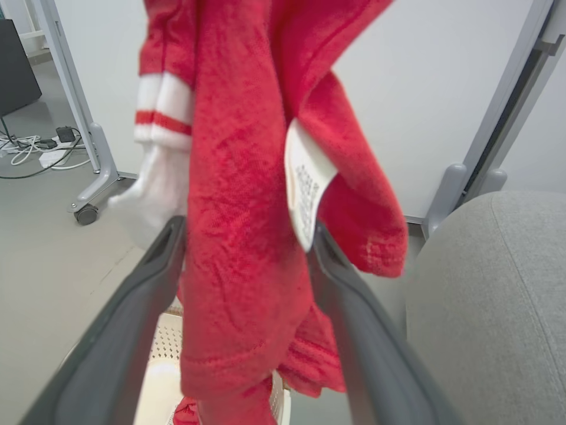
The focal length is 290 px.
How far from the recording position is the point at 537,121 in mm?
574

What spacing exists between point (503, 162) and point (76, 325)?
950 millimetres

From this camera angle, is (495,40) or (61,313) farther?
(61,313)

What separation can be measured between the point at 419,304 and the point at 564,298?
0.643 feet

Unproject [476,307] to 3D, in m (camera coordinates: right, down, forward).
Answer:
(0.197, 0.098, 0.313)

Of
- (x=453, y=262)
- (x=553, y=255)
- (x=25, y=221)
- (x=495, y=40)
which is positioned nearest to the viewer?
(x=553, y=255)

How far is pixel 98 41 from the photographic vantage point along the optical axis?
0.622 meters

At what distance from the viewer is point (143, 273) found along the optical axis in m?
0.074

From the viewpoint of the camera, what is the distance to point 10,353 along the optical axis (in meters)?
0.490

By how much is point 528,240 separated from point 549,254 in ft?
0.083

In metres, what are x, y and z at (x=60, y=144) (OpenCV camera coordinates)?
(-0.951, -0.291, 1.111)

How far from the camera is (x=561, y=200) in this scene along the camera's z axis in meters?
0.380

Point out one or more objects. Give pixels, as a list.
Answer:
- white care label (306, 188)

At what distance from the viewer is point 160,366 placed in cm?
48.9

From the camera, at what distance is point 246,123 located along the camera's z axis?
3.86 inches

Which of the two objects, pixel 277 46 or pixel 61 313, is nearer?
pixel 277 46

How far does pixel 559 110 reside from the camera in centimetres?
55.3

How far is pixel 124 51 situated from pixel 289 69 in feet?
2.372
